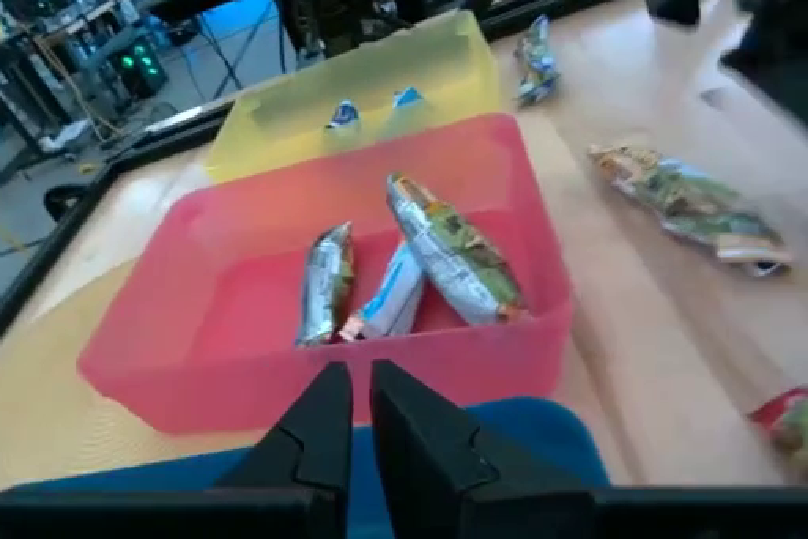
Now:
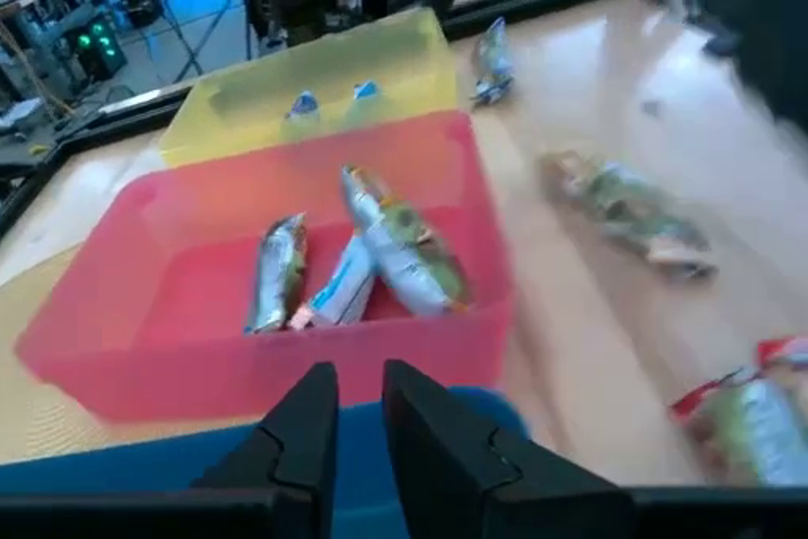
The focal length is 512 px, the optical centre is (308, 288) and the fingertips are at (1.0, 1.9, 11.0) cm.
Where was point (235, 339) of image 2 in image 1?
[286, 352]
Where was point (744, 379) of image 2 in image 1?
out of view
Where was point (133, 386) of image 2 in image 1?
[189, 401]
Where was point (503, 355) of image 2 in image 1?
[561, 364]
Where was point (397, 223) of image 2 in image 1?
[444, 229]
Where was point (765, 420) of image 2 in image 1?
out of view
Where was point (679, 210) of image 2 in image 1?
[747, 205]
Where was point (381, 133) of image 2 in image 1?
[424, 139]
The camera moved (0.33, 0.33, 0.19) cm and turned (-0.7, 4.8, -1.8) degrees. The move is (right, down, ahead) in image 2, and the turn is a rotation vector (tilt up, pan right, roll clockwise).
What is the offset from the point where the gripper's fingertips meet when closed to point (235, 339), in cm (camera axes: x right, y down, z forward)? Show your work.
Match in image 1: (286, 352)
Lens distortion: small
Corrected for the turn = (286, 352) rotated by (0.7, -4.8, 1.8) degrees = (241, 345)
Shift in x = 241 − 235 = 6 px, too small to triangulate
Depth by eye ≈ 23.0 cm
Right of the camera = (x − centre x) × depth / focal length = (235 − 308) × 23.0 / 512 = -3.3 cm
Down from the camera = (y − centre y) × depth / focal length = (339 − 288) × 23.0 / 512 = 2.3 cm
Offset = (right, down, depth) − fingertips = (-3.3, 2.3, 23.0) − (1.0, 1.9, 11.0) = (-4.3, 0.4, 12.0) cm
Between the fingers? no
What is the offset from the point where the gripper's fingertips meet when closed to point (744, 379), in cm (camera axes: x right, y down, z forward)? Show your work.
Match in image 1: out of view, so can't triangulate
Depth by eye ≈ 20.4 cm
Right of the camera ≈ 17.6 cm
Down from the camera ≈ 3.7 cm
Offset = (right, down, depth) − fingertips = (17.6, 3.7, 20.4) − (1.0, 1.9, 11.0) = (16.6, 1.8, 9.4) cm
Between the fingers? no
